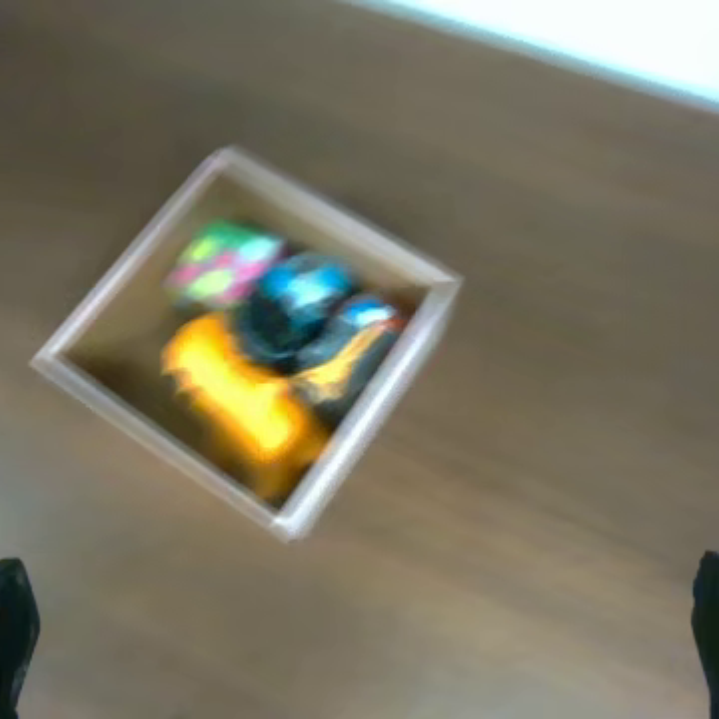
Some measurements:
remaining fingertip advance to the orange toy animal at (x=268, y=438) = 11.2 in
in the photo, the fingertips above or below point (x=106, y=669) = above
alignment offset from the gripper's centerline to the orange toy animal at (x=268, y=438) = left 2.0 in, then down 5.8 in
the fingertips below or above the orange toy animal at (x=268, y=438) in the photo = below
